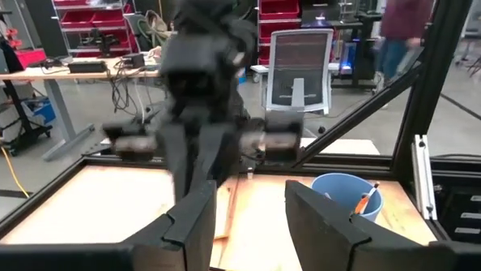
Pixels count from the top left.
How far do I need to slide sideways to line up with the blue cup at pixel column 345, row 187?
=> Close to 0.155 m right.
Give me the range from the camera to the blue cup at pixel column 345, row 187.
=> That's 0.370 m.
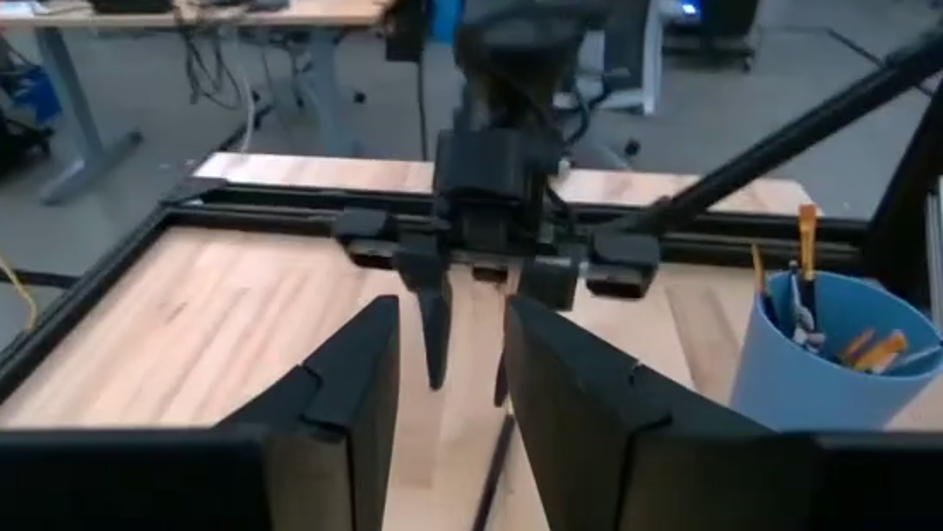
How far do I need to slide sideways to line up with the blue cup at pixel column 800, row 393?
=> Close to 0.203 m right.
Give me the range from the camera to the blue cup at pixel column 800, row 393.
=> That's 0.295 m.
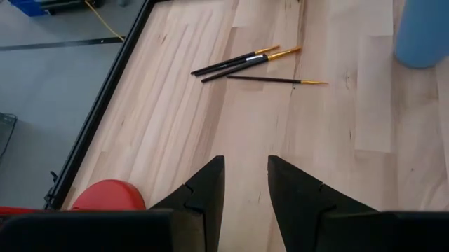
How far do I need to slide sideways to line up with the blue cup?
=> Close to 0.227 m right.
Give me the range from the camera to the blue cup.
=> That's 0.274 m.
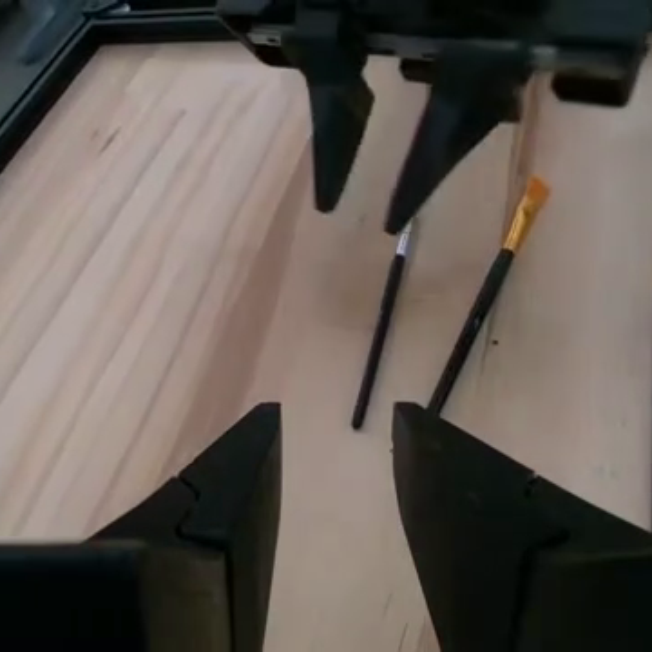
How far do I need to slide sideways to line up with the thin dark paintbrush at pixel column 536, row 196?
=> Close to 0.132 m right.
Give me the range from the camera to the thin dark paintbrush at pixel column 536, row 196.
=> That's 0.332 m.
